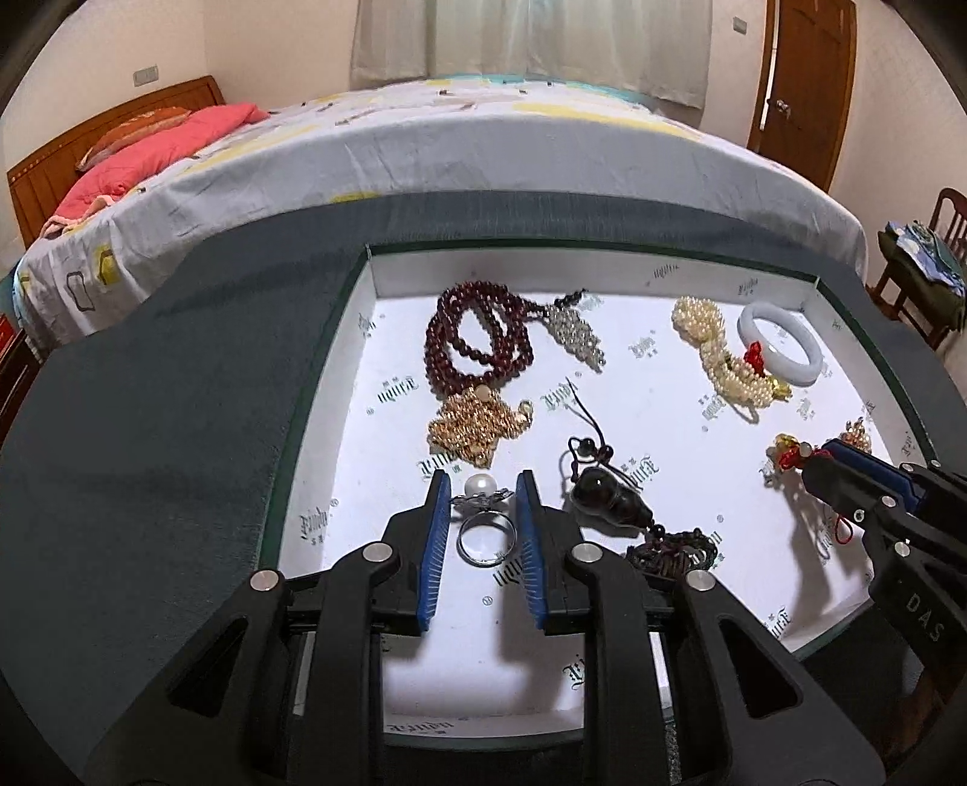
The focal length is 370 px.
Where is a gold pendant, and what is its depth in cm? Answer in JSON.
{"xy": [471, 421], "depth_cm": 14.1}
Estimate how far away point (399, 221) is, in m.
0.308
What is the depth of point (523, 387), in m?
0.162
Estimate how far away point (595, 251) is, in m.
0.190
